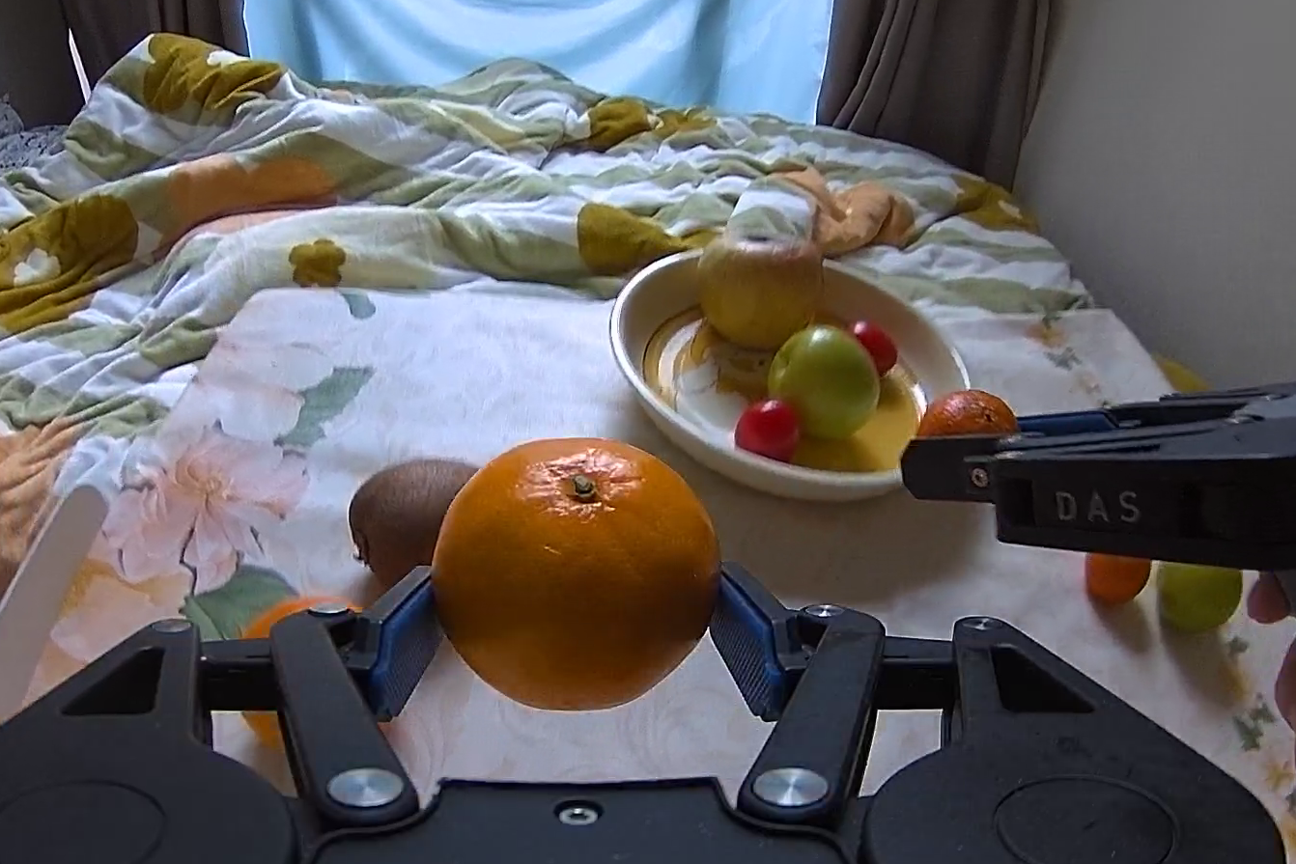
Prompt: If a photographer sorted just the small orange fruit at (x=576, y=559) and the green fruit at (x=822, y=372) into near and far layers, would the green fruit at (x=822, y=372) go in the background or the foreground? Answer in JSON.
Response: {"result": "the background"}

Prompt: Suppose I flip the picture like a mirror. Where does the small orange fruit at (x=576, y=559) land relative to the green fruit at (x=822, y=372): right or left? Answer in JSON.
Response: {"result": "right"}

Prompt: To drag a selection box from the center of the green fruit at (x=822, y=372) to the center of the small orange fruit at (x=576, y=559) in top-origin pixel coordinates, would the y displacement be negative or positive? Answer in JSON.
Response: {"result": "positive"}

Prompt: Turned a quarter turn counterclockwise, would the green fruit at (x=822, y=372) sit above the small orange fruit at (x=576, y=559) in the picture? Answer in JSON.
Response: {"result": "yes"}

